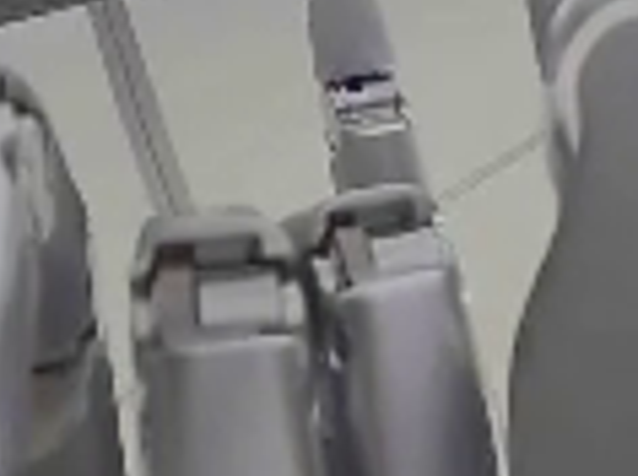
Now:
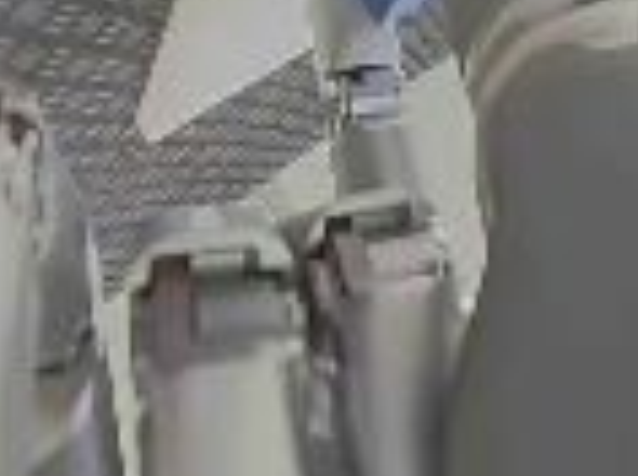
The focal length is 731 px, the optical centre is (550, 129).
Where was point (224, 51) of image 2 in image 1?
out of view
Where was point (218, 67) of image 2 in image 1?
out of view
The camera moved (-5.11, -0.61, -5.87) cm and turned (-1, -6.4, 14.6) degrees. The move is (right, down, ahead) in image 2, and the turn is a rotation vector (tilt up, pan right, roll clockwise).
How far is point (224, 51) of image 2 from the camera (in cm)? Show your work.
In image 1: out of view, so can't triangulate
Depth ≈ 16.3 cm
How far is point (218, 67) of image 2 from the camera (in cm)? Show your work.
In image 1: out of view, so can't triangulate
Depth ≈ 17.0 cm
